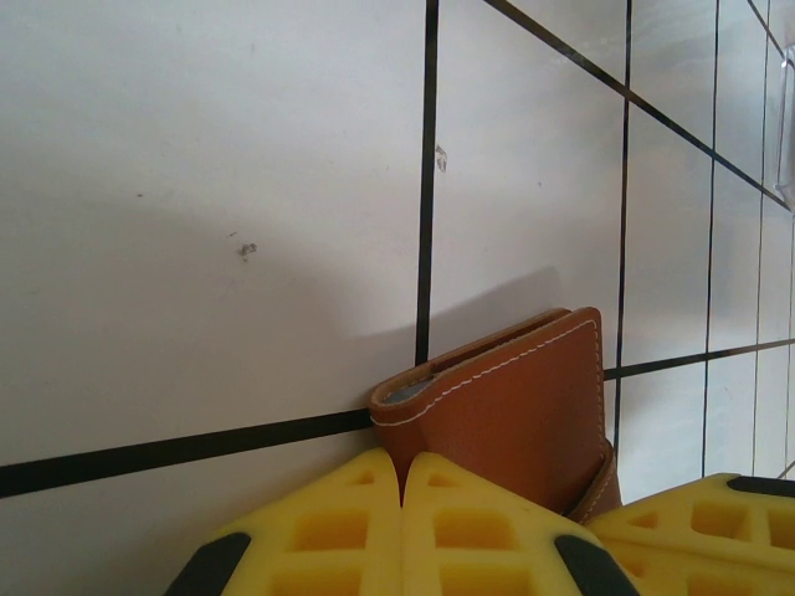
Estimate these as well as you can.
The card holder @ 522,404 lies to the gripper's right.
